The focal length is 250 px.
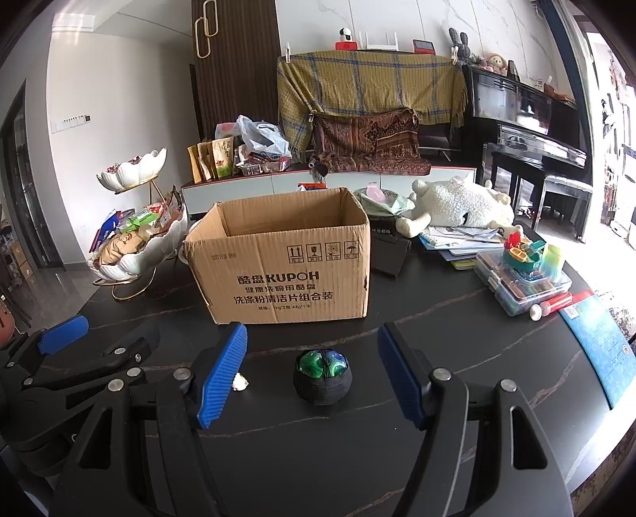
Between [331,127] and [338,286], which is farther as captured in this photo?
[331,127]

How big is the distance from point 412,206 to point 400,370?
45.2 centimetres

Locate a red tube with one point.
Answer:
[554,304]

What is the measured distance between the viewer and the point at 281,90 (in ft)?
4.148

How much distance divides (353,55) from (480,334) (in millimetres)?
1618

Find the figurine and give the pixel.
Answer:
(240,382)

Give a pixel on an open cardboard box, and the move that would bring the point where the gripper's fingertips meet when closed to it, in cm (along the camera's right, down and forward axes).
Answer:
(286, 270), offset (-3.1, -2.3, 16.4)

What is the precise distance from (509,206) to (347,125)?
1.212 meters

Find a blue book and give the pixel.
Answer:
(600,346)

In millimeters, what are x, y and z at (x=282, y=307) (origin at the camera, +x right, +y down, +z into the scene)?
(-40, 66, 330)

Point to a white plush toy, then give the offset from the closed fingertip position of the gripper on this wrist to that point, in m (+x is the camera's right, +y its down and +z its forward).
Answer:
[461,206], offset (0.320, -0.148, 0.314)

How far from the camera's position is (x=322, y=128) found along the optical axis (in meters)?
1.395

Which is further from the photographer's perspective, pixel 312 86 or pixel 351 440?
pixel 312 86

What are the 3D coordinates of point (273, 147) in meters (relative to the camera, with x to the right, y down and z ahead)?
(-0.229, -0.680, 1.372)

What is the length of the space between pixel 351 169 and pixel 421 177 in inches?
16.80

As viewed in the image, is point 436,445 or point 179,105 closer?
point 436,445

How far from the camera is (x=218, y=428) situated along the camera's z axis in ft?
0.711

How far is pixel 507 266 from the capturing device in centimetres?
32.9

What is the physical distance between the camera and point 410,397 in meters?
0.069

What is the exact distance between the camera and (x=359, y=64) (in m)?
1.147

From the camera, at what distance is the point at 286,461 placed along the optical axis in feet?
0.603

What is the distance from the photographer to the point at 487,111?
1.098m
